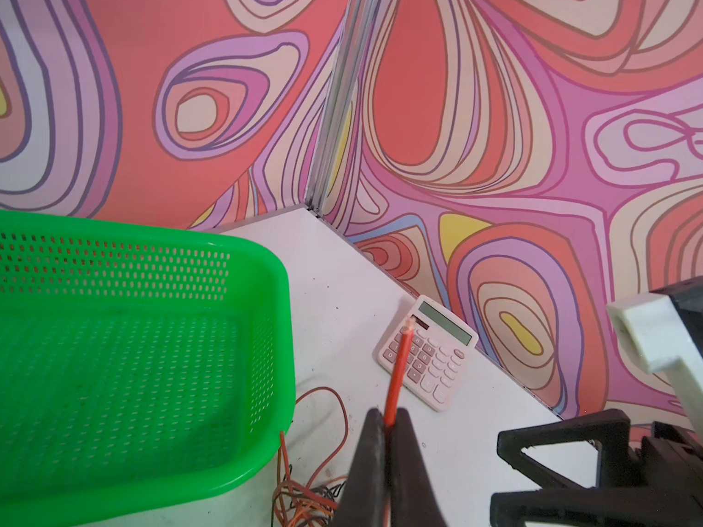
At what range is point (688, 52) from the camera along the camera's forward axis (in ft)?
0.993

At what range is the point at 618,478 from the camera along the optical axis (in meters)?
0.171

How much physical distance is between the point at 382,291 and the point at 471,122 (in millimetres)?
314

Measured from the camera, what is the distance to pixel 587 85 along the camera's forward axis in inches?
14.51

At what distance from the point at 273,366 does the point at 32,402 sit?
218 millimetres

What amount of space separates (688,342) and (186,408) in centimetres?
41.0

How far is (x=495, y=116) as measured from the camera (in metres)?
0.453

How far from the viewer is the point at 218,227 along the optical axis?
602 millimetres

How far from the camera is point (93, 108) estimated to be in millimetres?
385

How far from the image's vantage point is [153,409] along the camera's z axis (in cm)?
34.4

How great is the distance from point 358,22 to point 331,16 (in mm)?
48

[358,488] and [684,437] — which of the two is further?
[684,437]

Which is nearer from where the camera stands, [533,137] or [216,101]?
[533,137]

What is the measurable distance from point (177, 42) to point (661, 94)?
0.597 metres

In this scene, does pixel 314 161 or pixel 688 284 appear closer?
pixel 688 284

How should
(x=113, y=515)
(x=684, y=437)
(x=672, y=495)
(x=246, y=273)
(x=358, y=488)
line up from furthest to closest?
1. (x=246, y=273)
2. (x=113, y=515)
3. (x=684, y=437)
4. (x=672, y=495)
5. (x=358, y=488)

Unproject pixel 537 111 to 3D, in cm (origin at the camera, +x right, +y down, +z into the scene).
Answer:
(27.0, -20.7, 41.5)

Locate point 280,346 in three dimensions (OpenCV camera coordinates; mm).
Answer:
(-70, 78, 327)

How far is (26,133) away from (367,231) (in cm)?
51.5

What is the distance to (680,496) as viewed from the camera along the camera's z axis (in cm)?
11.4

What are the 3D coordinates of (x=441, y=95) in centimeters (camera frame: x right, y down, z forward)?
(15.3, -26.5, 49.7)

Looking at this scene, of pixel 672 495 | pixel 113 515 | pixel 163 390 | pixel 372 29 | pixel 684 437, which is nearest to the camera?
pixel 672 495

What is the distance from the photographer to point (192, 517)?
295 millimetres
